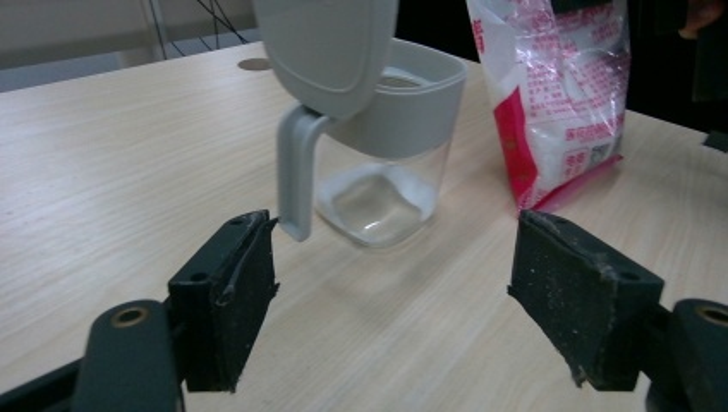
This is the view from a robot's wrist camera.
<question>Along the viewing direction, how far away is the point at (383, 102)? Round it.</question>
<answer>It's roughly 17 cm from the lens.</answer>
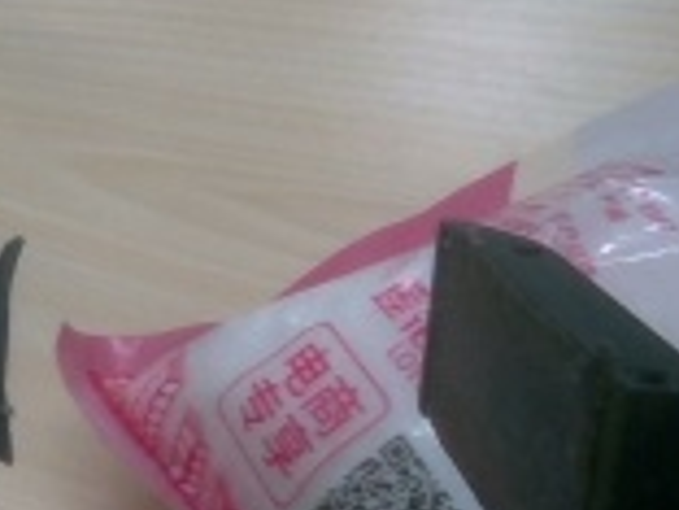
<question>Along the viewing direction, how far away is the point at (550, 503)? Round it.</question>
<answer>It's roughly 8 cm from the lens.</answer>
